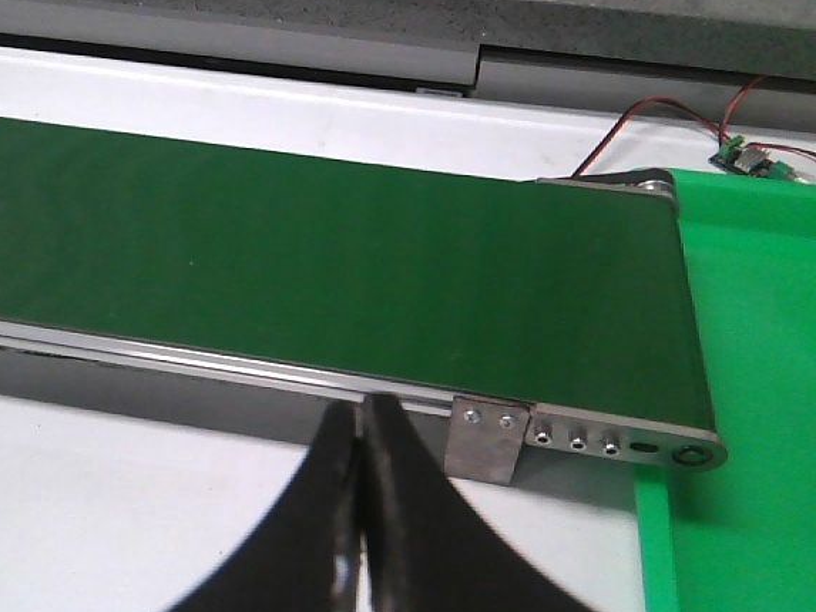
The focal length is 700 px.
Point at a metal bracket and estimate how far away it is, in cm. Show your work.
Pixel: (484, 427)
Opposite edges: (449, 434), (521, 445)
Span in pixels = sqrt((521 - 449)**2 + (445 - 434)**2) = 73 px
True span ~ 3.3 cm
Depth = focal length * true span / span in pixels = 700 * 3.3 / 73 = 31.6 cm
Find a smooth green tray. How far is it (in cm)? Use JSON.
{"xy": [732, 554], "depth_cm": 32.6}
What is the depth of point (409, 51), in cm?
56.5
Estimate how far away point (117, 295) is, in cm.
34.2
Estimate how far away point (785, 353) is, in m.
0.403
